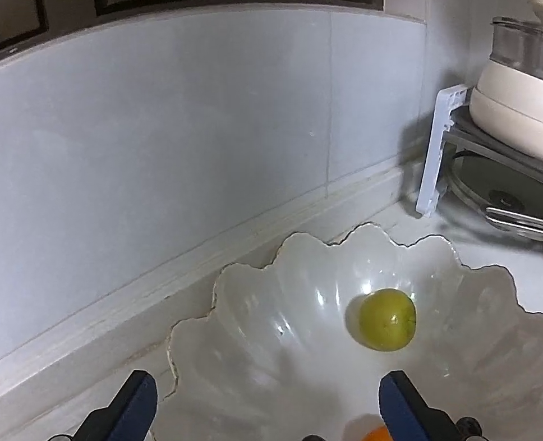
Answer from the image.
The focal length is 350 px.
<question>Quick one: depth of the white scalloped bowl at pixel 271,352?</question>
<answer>23.9 centimeters</answer>
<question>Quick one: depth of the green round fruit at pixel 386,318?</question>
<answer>23.2 centimeters</answer>
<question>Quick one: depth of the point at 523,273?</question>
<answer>33.1 centimeters</answer>
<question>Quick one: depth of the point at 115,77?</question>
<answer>18.4 centimeters</answer>
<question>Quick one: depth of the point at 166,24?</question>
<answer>19.0 centimeters</answer>
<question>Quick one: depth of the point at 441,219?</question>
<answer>42.1 centimeters</answer>
